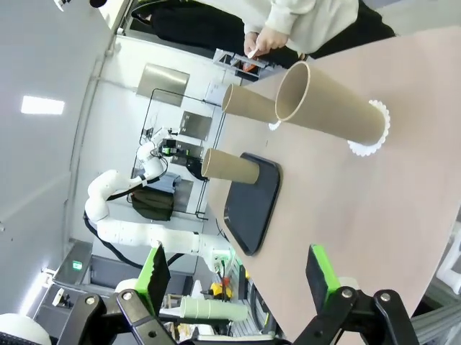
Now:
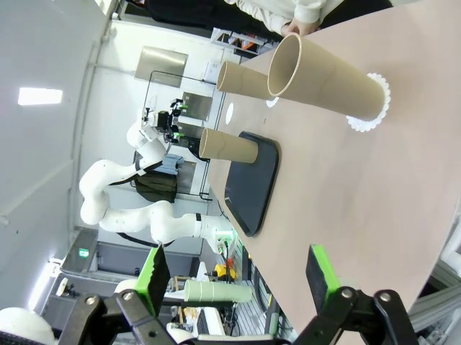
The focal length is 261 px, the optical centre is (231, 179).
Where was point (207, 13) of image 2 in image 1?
[211, 33]
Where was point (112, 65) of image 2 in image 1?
[115, 80]
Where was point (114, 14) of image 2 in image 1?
[120, 29]
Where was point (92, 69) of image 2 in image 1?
[95, 82]
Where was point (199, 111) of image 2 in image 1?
[198, 131]
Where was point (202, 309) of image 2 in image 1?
[196, 326]
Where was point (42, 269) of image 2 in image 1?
[34, 279]
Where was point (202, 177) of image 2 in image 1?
[198, 197]
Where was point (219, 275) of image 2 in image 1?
[215, 294]
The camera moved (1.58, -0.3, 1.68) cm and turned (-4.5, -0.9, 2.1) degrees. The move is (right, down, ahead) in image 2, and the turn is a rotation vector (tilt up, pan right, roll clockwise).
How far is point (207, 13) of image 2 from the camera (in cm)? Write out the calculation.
Same point in image 1: (211, 33)
Lens distortion: too large to triangulate
Depth ≈ 205.1 cm
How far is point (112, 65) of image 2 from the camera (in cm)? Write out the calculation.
Same point in image 1: (115, 80)
Lens distortion: too large to triangulate
Depth ≈ 386.9 cm
